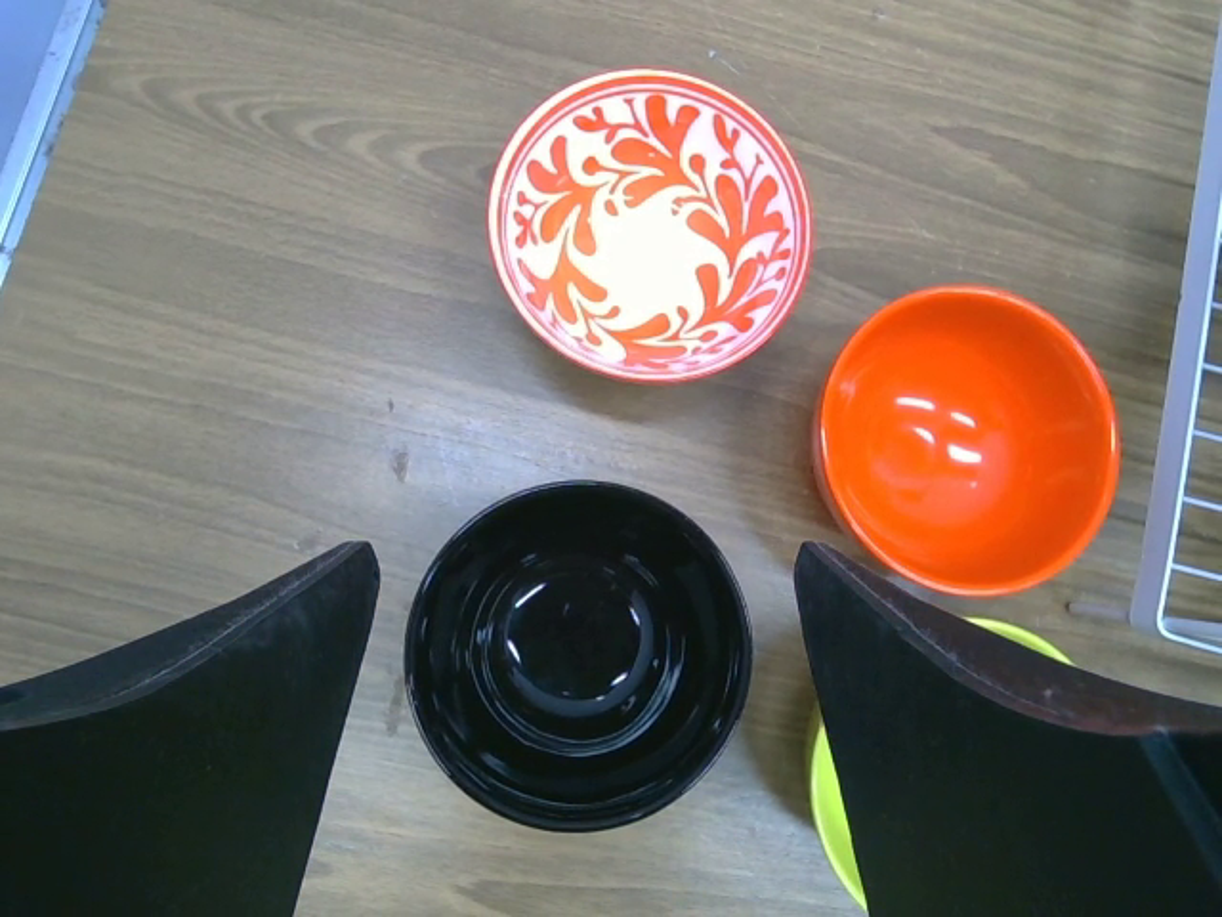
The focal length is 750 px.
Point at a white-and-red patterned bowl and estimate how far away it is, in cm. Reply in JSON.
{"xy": [652, 228], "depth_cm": 30.4}
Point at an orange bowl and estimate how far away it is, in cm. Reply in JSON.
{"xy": [969, 440], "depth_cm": 29.4}
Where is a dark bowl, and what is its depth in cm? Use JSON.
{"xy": [579, 650], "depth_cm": 28.3}
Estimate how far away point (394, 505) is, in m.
0.300
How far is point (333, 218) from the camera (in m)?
0.310
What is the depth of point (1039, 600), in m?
0.319
